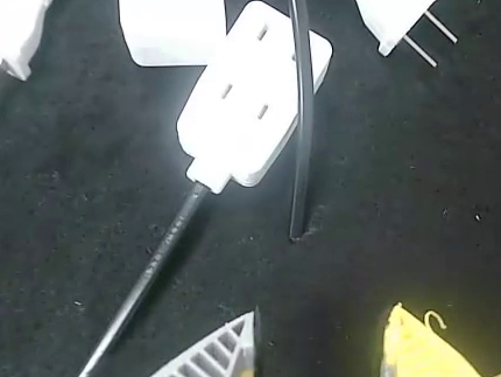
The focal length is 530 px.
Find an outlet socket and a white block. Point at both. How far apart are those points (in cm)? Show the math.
Outlet socket: pixel (235, 110), depth ≈ 15.0 cm
White block: pixel (170, 23), depth ≈ 15.1 cm
Difference across the image ≈ 3.1 cm
Depth difference = 15.1 - 15.0 = 0.1 cm
Distance = sqrt(difference across the image^2 + depth difference^2) = sqrt(3.1^2 + 0.1^2) = 3.1 cm
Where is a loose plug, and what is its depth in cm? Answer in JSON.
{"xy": [8, 23], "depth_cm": 15.1}
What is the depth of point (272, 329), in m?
0.163
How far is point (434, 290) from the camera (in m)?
0.172
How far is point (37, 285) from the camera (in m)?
0.154
